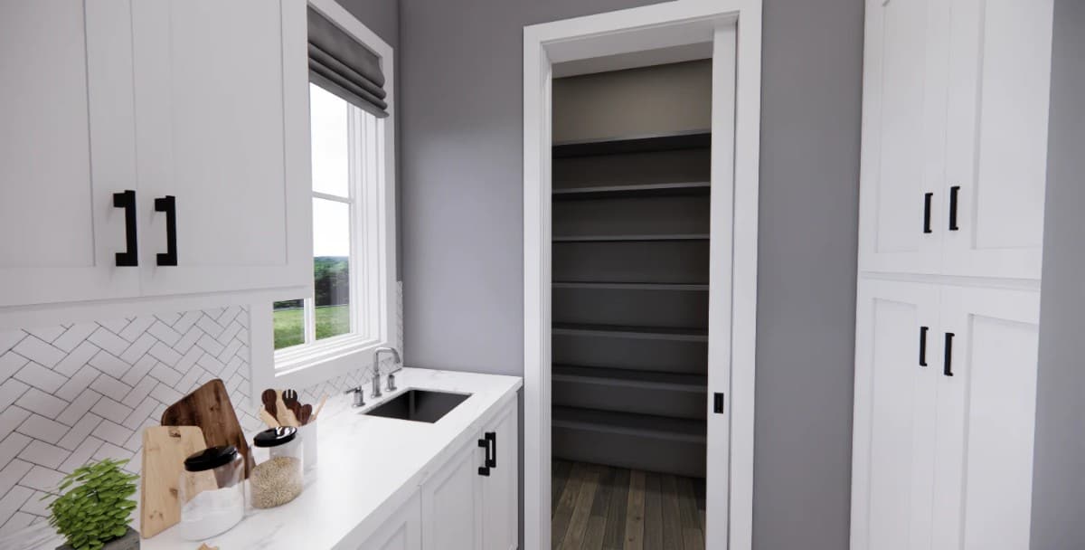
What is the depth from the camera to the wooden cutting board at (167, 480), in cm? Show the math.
Edge pixels: (155, 425), (151, 538)
Actual span across the view ≈ 21.0 cm
Apparent span = √((155 - 151)² + (538 - 425)²) = 113 px
Focal length ≈ 420 px
Depth = focal length × actual span / apparent span = 420 × 21.0 / 113 = 78.1 cm
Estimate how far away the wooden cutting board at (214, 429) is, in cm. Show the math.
Edge pixels: (164, 410), (254, 465)
Actual span across the view ≈ 22.8 cm
Apparent span = √((254 - 164)² + (465 - 410)²) = 105 px
Depth = focal length × actual span / apparent span = 420 × 22.8 / 105 = 91.2 cm
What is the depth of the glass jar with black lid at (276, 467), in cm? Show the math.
Edge pixels: (276, 426), (276, 507)
Actual span across the view ≈ 17.4 cm
Apparent span = 507 - 426 = 81 px
Depth = focal length × actual span / apparent span = 420 × 17.4 / 81 = 90.2 cm
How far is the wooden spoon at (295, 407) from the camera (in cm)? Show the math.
Edge pixels: (286, 389), (304, 424)
Actual span across the view ≈ 9.8 cm
Apparent span = √((304 - 286)² + (424 - 389)²) = 39 px
Depth = focal length × actual span / apparent span = 420 × 9.8 / 39 = 105.5 cm
